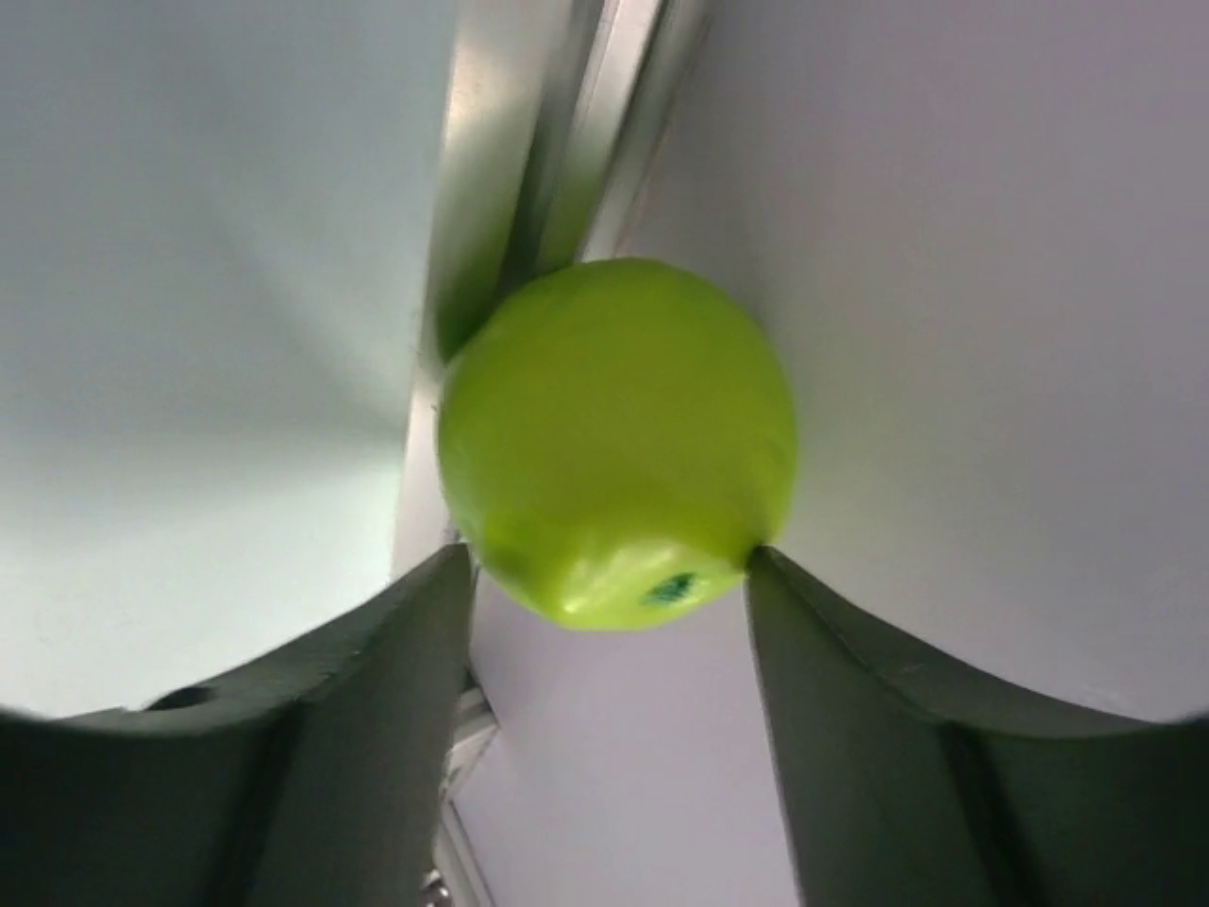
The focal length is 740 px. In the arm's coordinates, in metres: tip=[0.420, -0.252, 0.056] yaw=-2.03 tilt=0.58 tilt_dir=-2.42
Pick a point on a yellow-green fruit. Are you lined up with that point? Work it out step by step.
Yellow-green fruit: pixel (618, 443)
Spot straight below the gripper: (607, 542)
Error right in the picture ≈ 0.006 m
Error up in the picture ≈ 0.028 m
Picture right, in the arm's axes = (cos(yaw), sin(yaw)) = (cos(-2.03), sin(-2.03)) = (-0.443, -0.896)
Picture up, in the arm's axes = (-sin(yaw), cos(yaw)) = (0.896, -0.443)
Move = error right × picture right + error up × picture up = 0.006 × (-0.443, -0.896) + 0.028 × (0.896, -0.443) = (0.022, -0.018) m
New position = tip + move = (0.420, -0.252) + (0.022, -0.018) = (0.442, -0.270) m
Length of the move = √(0.022² + (-0.018)²) = 0.028 m
Lined up (within 0.02 m)? 0.028 ≥ 0.02, so no
